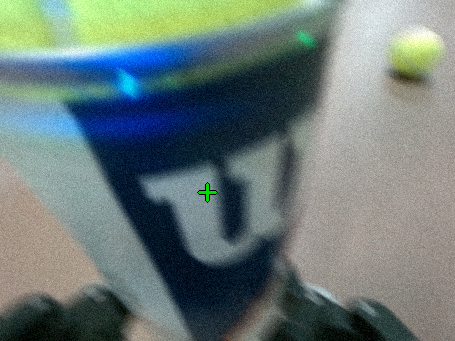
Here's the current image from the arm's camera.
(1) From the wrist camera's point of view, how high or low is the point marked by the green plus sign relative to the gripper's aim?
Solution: up 67 mm
